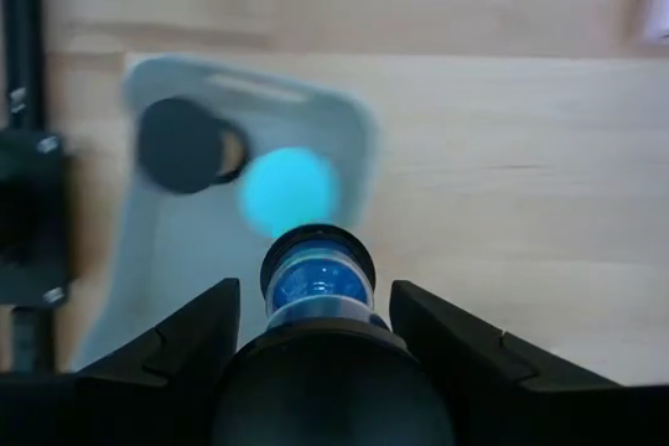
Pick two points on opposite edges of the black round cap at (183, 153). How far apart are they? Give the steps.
Real span ≈ 4.3 cm
Edge pixels: (163, 188), (210, 111)
Span in the image = √((210 − 163)² + (188 − 111)²) = 90 px
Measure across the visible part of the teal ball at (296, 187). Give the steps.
Real span ≈ 4.8 cm
Edge pixels: (240, 204), (335, 176)
Span in the image = √((335 − 240)² + (204 − 176)²) = 99 px
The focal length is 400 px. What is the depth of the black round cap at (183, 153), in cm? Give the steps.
Distance from the camera = focal length × real span / span in the image = 400 × 4.3 / 90 = 19.1 cm
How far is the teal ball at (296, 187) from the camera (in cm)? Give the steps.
Distance from the camera = focal length × real span / span in the image = 400 × 4.8 / 99 = 19.4 cm
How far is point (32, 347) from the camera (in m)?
0.29
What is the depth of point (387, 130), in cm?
28.4
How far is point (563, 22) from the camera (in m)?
0.27
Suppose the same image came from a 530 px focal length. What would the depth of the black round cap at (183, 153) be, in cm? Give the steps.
Distance from the camera = focal length × real span / span in the image = 530 × 4.3 / 90 = 25.3 cm
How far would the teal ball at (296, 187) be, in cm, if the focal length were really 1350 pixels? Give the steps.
Distance from the camera = focal length × real span / span in the image = 1350 × 4.8 / 99 = 65.5 cm
